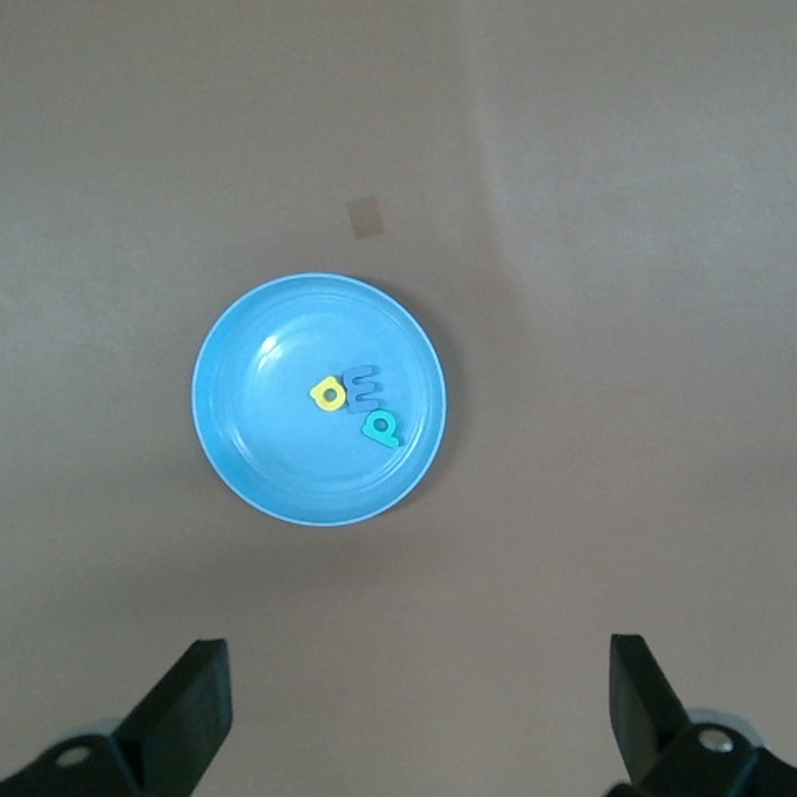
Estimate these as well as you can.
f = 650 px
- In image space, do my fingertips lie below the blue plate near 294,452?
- Yes.
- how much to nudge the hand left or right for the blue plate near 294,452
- 0.128 m to the left.
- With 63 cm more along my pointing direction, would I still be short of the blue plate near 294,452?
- No.
